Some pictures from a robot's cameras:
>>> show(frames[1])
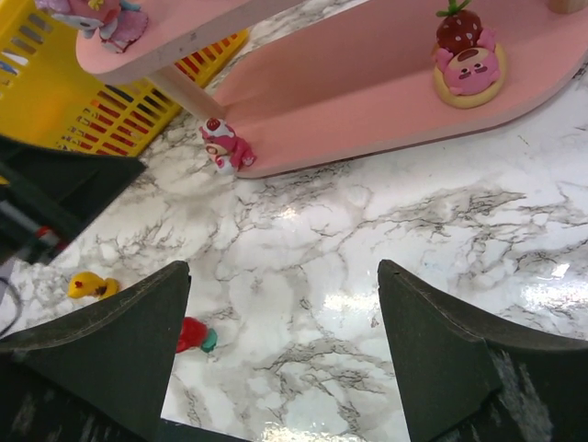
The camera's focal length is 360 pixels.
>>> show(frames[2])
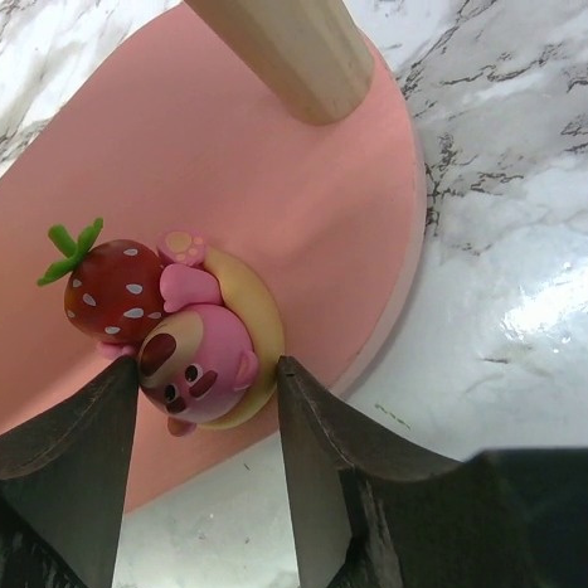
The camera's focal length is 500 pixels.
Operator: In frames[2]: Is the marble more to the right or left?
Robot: right
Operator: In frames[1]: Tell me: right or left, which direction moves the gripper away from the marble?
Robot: left
